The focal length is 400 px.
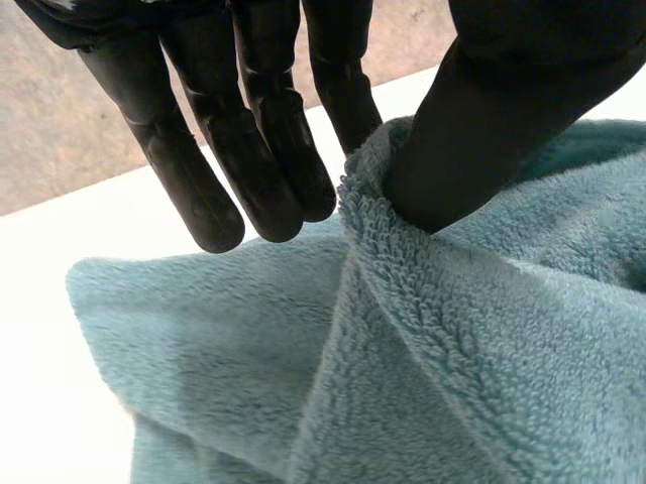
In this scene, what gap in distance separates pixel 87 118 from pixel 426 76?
64.0 cm

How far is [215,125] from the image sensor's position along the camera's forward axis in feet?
0.408

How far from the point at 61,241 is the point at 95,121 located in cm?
27.9

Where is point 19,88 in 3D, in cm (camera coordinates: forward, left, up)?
(60.2, 46.6, 24.1)

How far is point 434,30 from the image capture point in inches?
32.41

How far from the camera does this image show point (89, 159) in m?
0.674

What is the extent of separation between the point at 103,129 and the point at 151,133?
2.154ft

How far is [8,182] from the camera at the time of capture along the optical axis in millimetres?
643

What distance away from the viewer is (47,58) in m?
0.601

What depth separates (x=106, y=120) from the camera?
0.661 metres

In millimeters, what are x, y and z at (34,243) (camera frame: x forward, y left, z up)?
(493, 363, 2)

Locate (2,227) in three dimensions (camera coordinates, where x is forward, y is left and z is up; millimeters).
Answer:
(597, 489, 27)

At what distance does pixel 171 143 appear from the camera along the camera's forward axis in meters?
0.117

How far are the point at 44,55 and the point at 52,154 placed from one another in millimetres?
150

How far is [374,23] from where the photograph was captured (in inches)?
30.30

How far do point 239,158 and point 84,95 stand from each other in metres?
0.663

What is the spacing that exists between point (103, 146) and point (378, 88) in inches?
20.76

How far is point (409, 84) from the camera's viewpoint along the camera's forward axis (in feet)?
2.595
